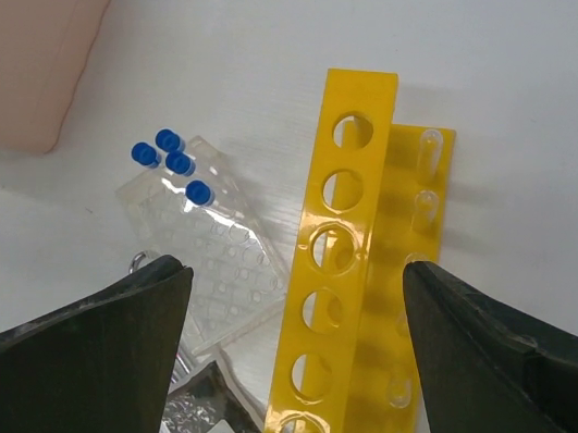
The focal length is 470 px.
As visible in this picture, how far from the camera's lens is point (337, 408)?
226 millimetres

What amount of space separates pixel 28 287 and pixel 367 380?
10.91 inches

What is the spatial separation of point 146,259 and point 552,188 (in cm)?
29.4

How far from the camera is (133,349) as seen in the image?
4.05 inches

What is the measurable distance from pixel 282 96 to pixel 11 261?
26.0 centimetres

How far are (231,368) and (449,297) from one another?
25.5 cm

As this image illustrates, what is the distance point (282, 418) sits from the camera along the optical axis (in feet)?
0.76

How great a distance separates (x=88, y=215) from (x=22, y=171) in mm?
80

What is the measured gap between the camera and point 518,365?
0.07 meters

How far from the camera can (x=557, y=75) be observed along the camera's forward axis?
12.39 inches

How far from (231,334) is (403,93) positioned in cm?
21.4

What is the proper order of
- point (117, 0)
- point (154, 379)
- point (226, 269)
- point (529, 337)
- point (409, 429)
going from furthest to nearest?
point (117, 0) → point (226, 269) → point (409, 429) → point (154, 379) → point (529, 337)

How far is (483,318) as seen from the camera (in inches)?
3.62

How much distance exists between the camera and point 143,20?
1.323ft

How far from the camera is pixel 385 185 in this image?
31.5cm

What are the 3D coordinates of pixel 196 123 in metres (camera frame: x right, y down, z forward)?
(-0.073, -0.074, 0.374)

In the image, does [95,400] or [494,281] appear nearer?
[95,400]

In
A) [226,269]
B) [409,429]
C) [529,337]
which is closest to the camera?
[529,337]

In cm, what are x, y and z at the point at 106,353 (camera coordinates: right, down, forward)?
(-3.4, 2.6, 8.9)

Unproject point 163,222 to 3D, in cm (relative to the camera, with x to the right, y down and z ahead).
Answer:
(-9.6, 0.5, 36.4)

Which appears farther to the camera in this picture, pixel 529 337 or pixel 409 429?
pixel 409 429

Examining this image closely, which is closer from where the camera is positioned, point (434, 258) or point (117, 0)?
point (434, 258)

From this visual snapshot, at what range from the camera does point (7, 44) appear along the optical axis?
1.029 ft
